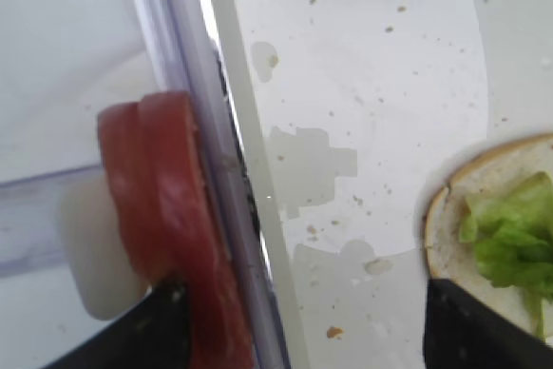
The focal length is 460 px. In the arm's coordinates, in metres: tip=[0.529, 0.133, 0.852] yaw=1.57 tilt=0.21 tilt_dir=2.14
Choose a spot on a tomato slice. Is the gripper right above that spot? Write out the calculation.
Tomato slice: at (220, 328)
Where the gripper would land: (276, 231)
Error right in the image ≈ -0.022 m
Error up in the image ≈ -0.009 m
Image right, in the arm's axes = (cos(yaw), sin(yaw)) = (cos(1.57), sin(1.57)) = (0.001, 1.000)
Image up, in the arm's axes = (-sin(yaw), cos(yaw)) = (-1.000, 0.001)
Move = error right · image right + error up · image up = -0.022 · (0.001, 1.000) + (-0.009) · (-1.000, 0.001) = (0.009, -0.022) m
Target = tip + move = (0.529, 0.133) + (0.009, -0.022) = (0.538, 0.111) m
Length of the move = √(0.009² + (-0.022)²) = 0.024 m
Lined up (within 0.02 m)? 0.024 ≥ 0.02, so no
